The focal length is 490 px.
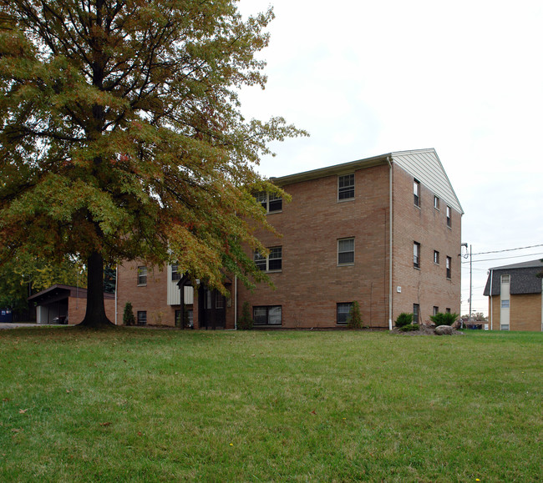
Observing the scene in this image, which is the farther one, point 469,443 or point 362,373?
point 362,373

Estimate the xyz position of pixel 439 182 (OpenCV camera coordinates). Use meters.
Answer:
(9.02, -3.18, 26.09)

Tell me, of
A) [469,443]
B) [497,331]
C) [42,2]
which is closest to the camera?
[469,443]

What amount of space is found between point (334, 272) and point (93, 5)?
13.7 metres

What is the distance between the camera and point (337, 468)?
4324 mm

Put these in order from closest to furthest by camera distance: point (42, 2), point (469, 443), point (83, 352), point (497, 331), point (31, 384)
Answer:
point (469, 443), point (31, 384), point (83, 352), point (42, 2), point (497, 331)

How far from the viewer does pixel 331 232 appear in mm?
21938

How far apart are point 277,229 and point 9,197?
12.5 meters

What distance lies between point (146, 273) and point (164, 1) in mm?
19650

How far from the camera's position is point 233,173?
17125 mm

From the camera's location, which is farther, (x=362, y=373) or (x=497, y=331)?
(x=497, y=331)

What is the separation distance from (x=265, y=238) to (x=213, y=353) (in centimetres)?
1433

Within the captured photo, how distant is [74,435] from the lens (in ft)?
16.6

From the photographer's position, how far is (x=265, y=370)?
8125 millimetres

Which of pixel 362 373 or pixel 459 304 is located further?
pixel 459 304

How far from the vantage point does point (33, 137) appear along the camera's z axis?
48.5 ft

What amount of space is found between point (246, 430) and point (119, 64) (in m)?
12.9

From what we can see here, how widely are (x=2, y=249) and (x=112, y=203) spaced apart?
3.24 meters

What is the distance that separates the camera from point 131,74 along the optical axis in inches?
601

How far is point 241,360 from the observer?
915 centimetres

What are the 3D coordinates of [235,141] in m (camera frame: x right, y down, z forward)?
(-1.18, -3.26, 15.84)

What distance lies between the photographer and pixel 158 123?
16344 mm

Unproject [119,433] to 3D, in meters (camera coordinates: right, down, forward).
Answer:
(-1.59, 2.00, 5.07)
